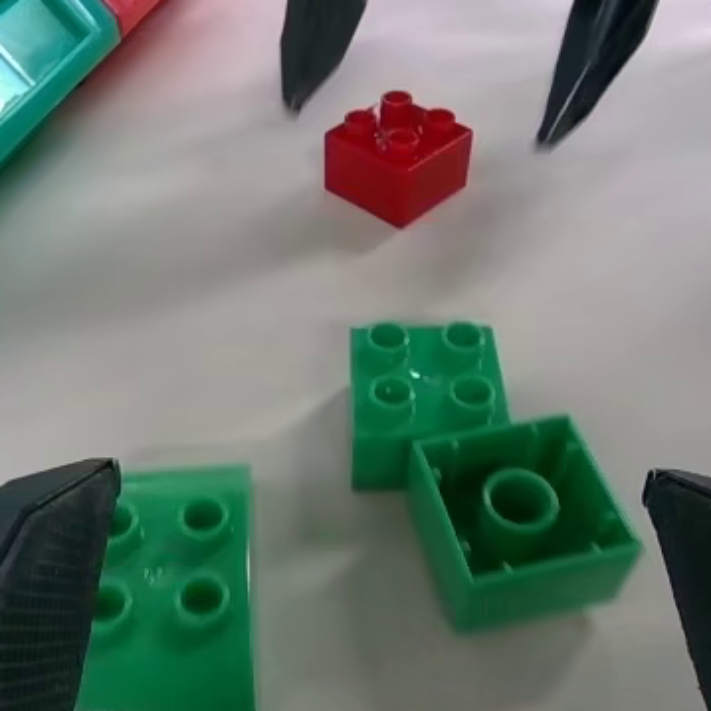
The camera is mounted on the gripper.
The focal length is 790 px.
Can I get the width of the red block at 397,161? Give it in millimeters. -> 38 millimetres
